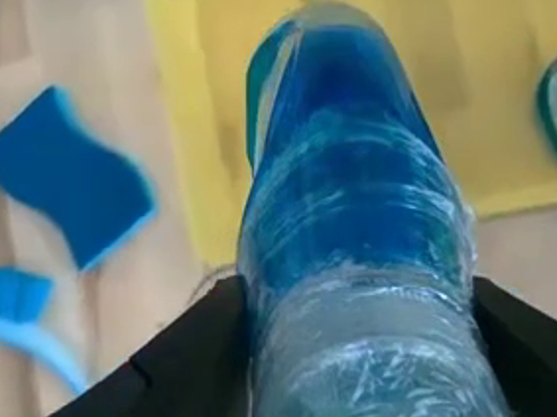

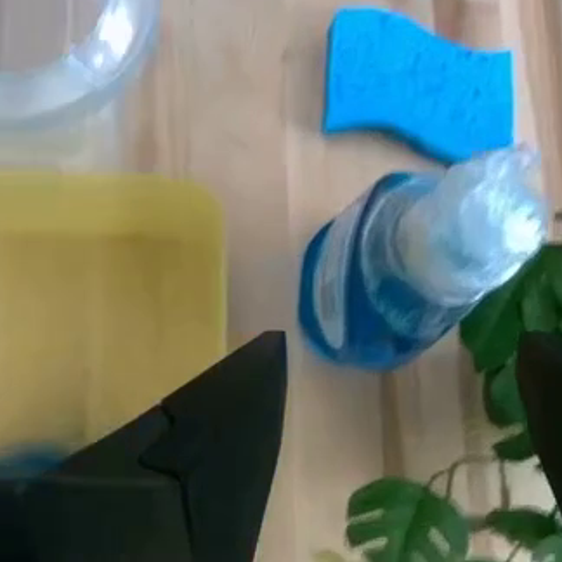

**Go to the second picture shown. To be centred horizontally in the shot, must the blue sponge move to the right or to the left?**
left

